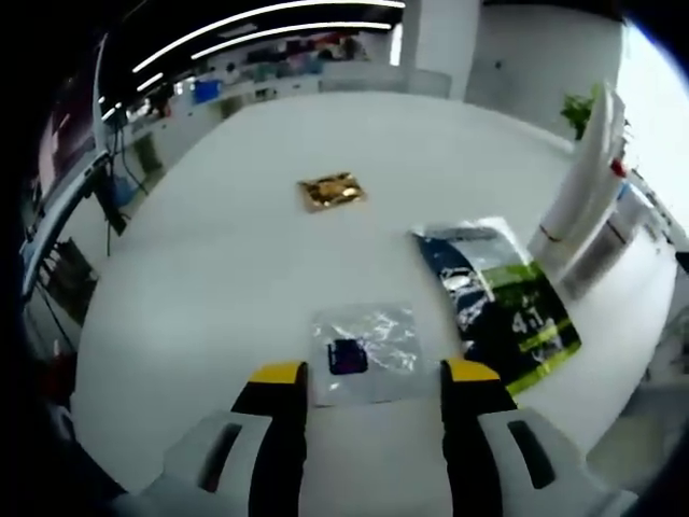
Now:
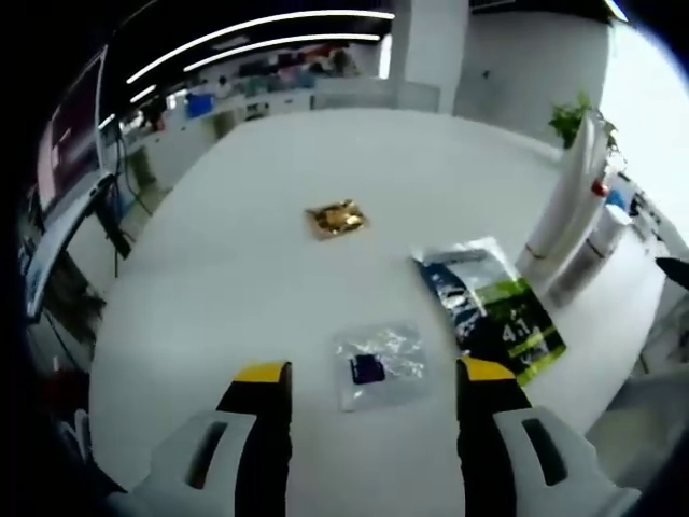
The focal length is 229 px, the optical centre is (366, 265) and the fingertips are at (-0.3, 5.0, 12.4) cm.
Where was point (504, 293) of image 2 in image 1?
[515, 277]
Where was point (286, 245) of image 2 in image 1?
[275, 217]
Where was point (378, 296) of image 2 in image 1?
[369, 273]
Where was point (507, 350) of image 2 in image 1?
[518, 343]
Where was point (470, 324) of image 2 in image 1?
[477, 309]
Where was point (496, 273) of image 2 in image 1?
[506, 254]
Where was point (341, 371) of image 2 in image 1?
[317, 357]
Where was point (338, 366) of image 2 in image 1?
[315, 351]
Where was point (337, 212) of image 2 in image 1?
[332, 183]
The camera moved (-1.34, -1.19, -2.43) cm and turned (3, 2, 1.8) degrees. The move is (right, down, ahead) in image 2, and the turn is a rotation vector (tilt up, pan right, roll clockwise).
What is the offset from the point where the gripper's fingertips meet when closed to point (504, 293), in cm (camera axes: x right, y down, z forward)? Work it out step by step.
Same point in image 1: (515, 277)
Lens distortion: too large to triangulate
Estimated depth: about 18.9 cm
Right of the camera: about 13.2 cm
Down from the camera: about 2.7 cm
Offset = (right, down, depth) - fingertips = (13.2, 2.7, 18.9) - (-0.3, 5.0, 12.4) = (13.5, -2.3, 6.5) cm
Is that point where the fingertips would close? no
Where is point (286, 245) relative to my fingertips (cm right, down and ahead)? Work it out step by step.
Same point in image 1: (275, 217)
Lens distortion: too large to triangulate
Estimated depth: about 23.0 cm
Right of the camera: about -8.3 cm
Down from the camera: about -2.1 cm
Offset = (right, down, depth) - fingertips = (-8.3, -2.1, 23.0) - (-0.3, 5.0, 12.4) = (-8.0, -7.1, 10.6) cm
Is that point where the fingertips would close? no
